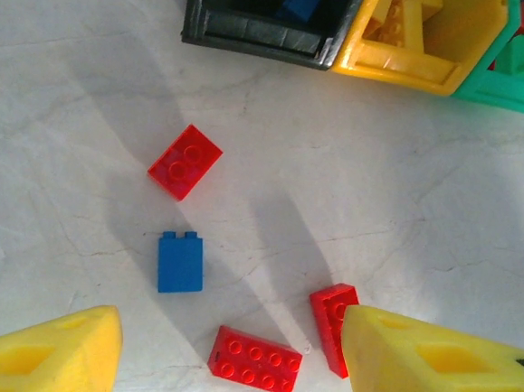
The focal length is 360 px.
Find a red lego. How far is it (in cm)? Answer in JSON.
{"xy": [245, 359], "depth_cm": 25.2}
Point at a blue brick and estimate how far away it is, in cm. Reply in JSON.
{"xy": [178, 253], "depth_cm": 25.3}
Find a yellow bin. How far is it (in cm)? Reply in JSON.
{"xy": [464, 15], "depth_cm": 29.8}
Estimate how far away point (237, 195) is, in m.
0.285
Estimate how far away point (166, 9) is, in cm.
28.4
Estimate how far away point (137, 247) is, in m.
0.261
